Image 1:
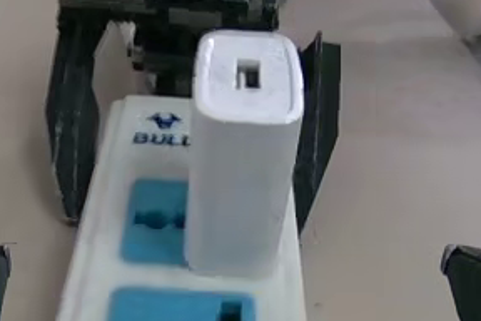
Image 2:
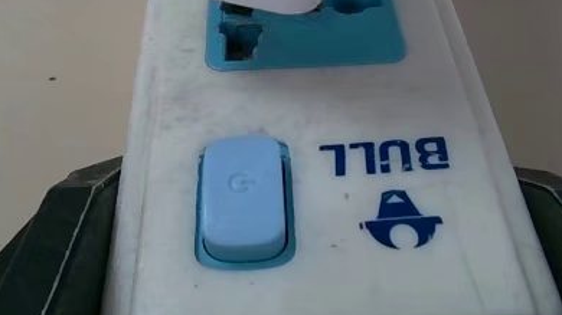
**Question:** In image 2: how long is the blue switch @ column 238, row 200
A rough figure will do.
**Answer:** It measures roughly 2 cm.

